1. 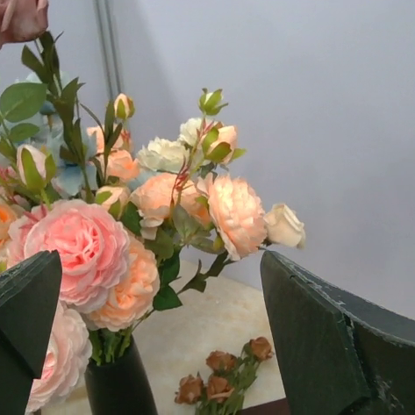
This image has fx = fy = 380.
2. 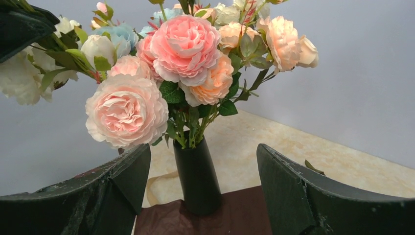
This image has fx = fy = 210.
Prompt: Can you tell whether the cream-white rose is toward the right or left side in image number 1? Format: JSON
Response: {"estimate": "right"}

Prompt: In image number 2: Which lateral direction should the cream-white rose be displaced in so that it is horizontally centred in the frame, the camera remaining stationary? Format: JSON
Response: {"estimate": "left"}

